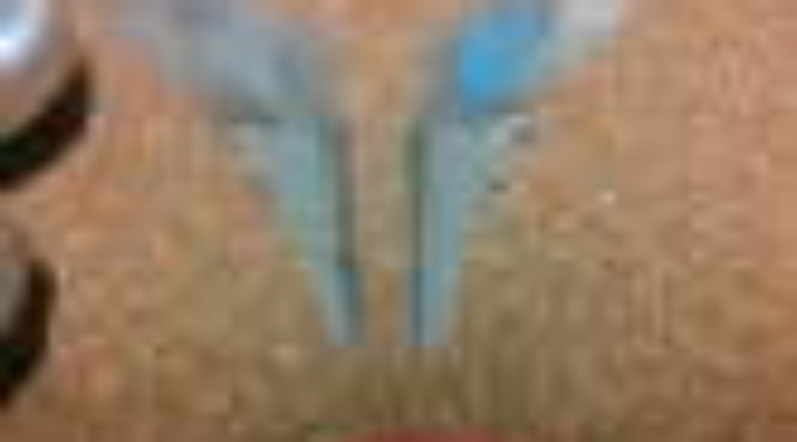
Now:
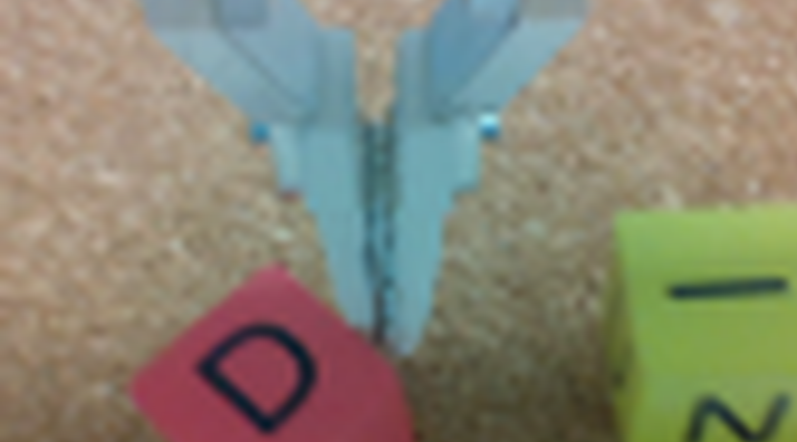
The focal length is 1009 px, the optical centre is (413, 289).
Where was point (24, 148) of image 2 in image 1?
[201, 309]
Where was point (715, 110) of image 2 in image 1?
out of view
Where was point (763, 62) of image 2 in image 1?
out of view
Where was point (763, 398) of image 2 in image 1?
out of view
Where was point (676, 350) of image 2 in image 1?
out of view
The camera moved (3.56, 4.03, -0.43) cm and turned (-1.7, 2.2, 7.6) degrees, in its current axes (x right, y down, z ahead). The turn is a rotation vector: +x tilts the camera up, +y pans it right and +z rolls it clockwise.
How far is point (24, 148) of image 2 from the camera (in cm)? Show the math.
In image 1: (201, 309)
Lens distortion: small
Without the rotation = (201, 309) rotated by (1.7, -2.2, -7.6) degrees = (163, 310)
Parallax in y = 310 - 148 = 162 px
Pixels from centre = 310 - 289 = 21 px
Depth = (focal length * move down - pixels from centre * move ahead) / parallax = (1009 * 4.03 - 21 * (-0.43)) / 162 = (4066.27 - (-9.03)) / 162 = 4075.3 / 162 = 25.2 cm
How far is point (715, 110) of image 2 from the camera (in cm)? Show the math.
In image 1: out of view, so can't triangulate
Estimated depth ≈ 24.4 cm
